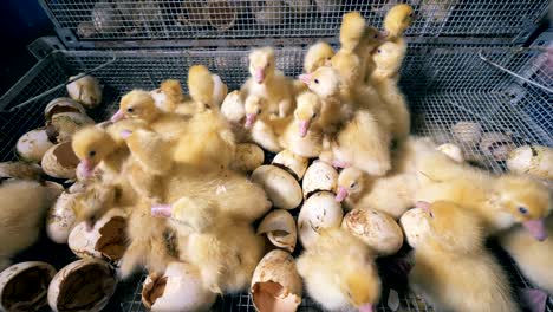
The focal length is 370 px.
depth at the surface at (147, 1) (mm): 516
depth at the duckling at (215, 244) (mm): 331
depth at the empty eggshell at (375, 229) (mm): 362
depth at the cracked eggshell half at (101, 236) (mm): 368
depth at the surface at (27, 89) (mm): 495
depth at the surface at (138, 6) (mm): 524
